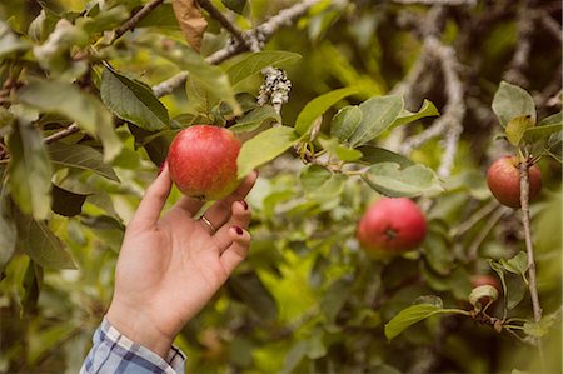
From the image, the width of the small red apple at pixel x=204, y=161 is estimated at six centimetres.
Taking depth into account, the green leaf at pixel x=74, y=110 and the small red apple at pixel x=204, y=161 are eighteen centimetres apart.
